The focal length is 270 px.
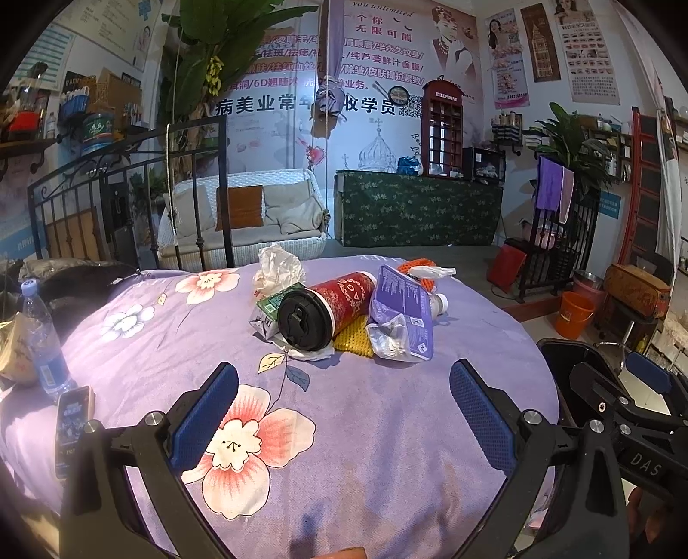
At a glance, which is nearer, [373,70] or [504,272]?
[504,272]

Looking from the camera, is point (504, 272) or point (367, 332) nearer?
point (367, 332)

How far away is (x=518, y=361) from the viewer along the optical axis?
0.32 m

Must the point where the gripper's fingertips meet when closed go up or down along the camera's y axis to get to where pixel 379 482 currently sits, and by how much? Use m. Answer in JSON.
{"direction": "down", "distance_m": 0.140}

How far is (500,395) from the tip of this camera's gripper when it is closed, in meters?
0.08

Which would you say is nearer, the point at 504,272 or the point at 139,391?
the point at 139,391

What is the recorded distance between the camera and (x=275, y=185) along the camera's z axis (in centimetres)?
187.3

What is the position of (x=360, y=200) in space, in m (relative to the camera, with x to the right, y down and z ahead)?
(0.123, -0.824, 2.376)

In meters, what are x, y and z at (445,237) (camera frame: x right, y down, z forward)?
(1.047, -0.541, 2.646)

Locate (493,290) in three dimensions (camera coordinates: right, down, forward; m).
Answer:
(1.062, 0.012, 1.709)

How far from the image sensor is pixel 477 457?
7.90 inches

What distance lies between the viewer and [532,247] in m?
1.38

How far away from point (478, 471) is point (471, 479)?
0.038ft

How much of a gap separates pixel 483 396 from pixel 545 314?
213.5 cm

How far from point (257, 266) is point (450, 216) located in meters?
2.47

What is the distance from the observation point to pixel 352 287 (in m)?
0.40

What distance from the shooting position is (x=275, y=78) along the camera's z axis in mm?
2040

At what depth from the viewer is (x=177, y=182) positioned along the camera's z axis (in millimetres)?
1856

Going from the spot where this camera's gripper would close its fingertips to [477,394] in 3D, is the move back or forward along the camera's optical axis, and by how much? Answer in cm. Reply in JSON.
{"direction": "back", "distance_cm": 4.8}

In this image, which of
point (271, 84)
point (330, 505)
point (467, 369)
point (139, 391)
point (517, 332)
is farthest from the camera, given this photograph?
point (271, 84)

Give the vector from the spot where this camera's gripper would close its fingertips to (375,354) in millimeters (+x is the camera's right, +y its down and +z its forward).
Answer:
(40, 58, 232)

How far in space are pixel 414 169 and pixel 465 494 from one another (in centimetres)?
285.3

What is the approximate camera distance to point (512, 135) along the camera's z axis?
6.941 ft

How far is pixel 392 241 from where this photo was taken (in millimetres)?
2562

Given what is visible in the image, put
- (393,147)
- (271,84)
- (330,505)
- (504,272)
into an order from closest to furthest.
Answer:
1. (330,505)
2. (504,272)
3. (271,84)
4. (393,147)

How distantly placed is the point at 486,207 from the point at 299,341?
2983 mm

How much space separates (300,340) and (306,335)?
0.02 m
